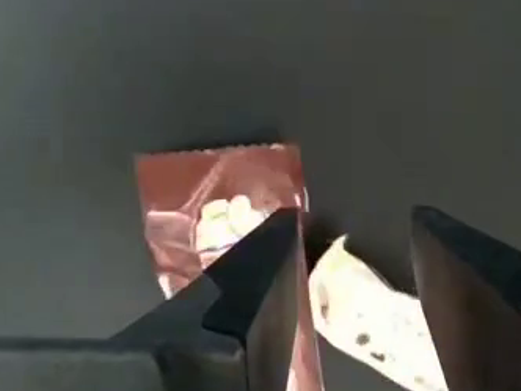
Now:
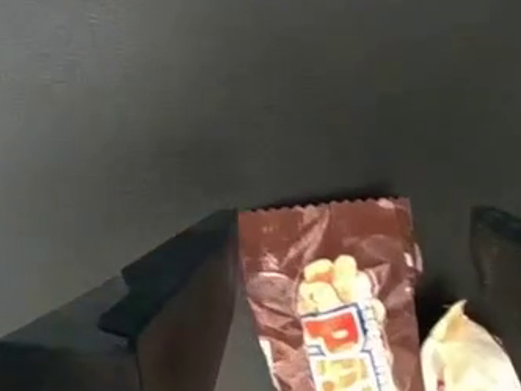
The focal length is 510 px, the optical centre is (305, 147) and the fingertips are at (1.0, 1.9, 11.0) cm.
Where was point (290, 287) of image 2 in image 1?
[190, 226]
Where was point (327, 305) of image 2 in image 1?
[223, 241]
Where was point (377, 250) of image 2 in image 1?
[269, 192]
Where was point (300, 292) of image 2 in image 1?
[198, 230]
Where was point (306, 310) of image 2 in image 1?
[204, 245]
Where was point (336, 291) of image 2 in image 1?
[232, 228]
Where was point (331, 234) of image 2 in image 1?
[227, 177]
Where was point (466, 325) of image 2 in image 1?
[346, 258]
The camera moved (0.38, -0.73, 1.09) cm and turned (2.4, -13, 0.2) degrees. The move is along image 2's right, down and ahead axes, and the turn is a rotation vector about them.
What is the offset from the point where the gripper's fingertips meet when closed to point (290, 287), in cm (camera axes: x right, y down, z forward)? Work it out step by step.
Match in image 1: (190, 226)
Lens distortion: small
Corrected for the turn = (190, 226) rotated by (-2.4, 13, -0.2) degrees = (308, 246)
Parallax in y = 246 - 287 = -41 px
Pixels from centre = 246 - 147 = 99 px
Depth = (focal length · move down - pixels from centre · move ahead) / parallax = (510 · (-0.73) - 99 · 1.09) / (-41) = (-372.3 - 107.91) / (-41) = -480.21 / (-41) = 11.7 cm
Right of the camera = (x - centre x) · depth / focal length = (290 - 305) · 11.7 / 510 = -0.3 cm
Down from the camera = (y - centre y) · depth / focal length = (287 - 147) · 11.7 / 510 = 3.2 cm
From the fingertips = (right, down, depth) - fingertips = (-0.3, 3.2, 11.7) - (1.0, 1.9, 11.0) = (-1.3, 1.3, 0.7) cm
If I closed now, would that point be between the fingertips? maybe
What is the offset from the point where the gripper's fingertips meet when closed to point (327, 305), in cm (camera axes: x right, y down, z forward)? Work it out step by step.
Match in image 1: (223, 241)
Lens distortion: small
Corrected for the turn = (223, 241) rotated by (-2.4, 13, -0.2) degrees = (340, 262)
Parallax in y = 262 - 305 = -43 px
Pixels from centre = 262 - 147 = 115 px
Depth = (focal length · move down - pixels from centre · move ahead) / parallax = (510 · (-0.73) - 115 · 1.09) / (-43) = (-372.3 - 125.35) / (-43) = -497.65 / (-43) = 11.6 cm
Right of the camera = (x - centre x) · depth / focal length = (327 - 305) · 11.6 / 510 = 0.5 cm
Down from the camera = (y - centre y) · depth / focal length = (305 - 147) · 11.6 / 510 = 3.6 cm
From the fingertips = (right, down, depth) - fingertips = (0.5, 3.6, 11.6) - (1.0, 1.9, 11.0) = (-0.5, 1.7, 0.6) cm
If I closed now, would that point be between the fingertips? no
